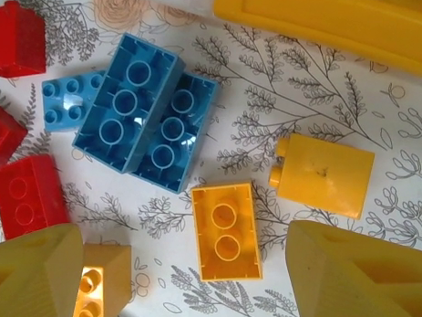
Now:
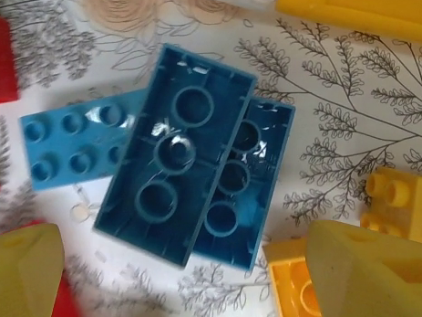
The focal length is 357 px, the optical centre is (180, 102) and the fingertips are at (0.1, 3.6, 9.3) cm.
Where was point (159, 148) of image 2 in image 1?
[116, 98]
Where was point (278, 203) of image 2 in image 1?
[213, 156]
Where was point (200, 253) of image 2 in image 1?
[144, 178]
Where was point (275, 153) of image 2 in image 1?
[202, 115]
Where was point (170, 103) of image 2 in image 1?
[125, 71]
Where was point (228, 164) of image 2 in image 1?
[170, 119]
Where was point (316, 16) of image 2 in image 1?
[241, 21]
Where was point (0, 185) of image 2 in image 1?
[28, 130]
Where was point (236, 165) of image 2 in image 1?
[176, 121]
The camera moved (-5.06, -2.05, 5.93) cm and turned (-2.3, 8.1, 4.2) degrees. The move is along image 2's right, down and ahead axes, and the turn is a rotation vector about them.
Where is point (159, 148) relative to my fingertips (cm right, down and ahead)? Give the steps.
Match in image 1: (116, 98)
Lens distortion: small
Without the rotation = (116, 98) rotated by (2.3, -8.1, -4.2) degrees = (61, 90)
Parallax in x = 61 - 159 = -98 px
Pixels from centre = 61 - 180 = -119 px
Depth = (focal length × move right - pixels from centre × move ahead) / parallax = (357 × (-5.06) - (-119) × 5.93) / (-98) = (-1806.42 - (-705.67)) / (-98) = -1100.75 / (-98) = 11.2 cm
Right of the camera = (x - centre x) × depth / focal length = (159 - 180) × 11.2 / 357 = -0.7 cm
Down from the camera = (y - centre y) × depth / focal length = (148 - 102) × 11.2 / 357 = 1.4 cm
From the fingertips = (right, down, depth) - fingertips = (-0.7, 1.4, 11.2) - (0.1, 3.6, 9.3) = (-0.8, -2.2, 1.9) cm
Would closing now pinch that exact spot? no
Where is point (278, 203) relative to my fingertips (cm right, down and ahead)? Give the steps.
Match in image 1: (213, 156)
Lens distortion: small
Without the rotation = (213, 156) rotated by (2.3, -8.1, -4.2) degrees = (166, 141)
Parallax in x = 166 - 278 = -112 px
Pixels from centre = 166 - 180 = -14 px
Depth = (focal length × move right - pixels from centre × move ahead) / parallax = (357 × (-5.06) - (-14) × 5.93) / (-112) = (-1806.42 - (-83.02)) / (-112) = -1723.4 / (-112) = 15.4 cm
Right of the camera = (x - centre x) × depth / focal length = (278 - 180) × 15.4 / 357 = 4.2 cm
Down from the camera = (y - centre y) × depth / focal length = (203 - 102) × 15.4 / 357 = 4.4 cm
From the fingertips = (right, down, depth) - fingertips = (4.2, 4.4, 15.4) - (0.1, 3.6, 9.3) = (4.1, 0.8, 6.1) cm
Would closing now pinch that exact spot? no
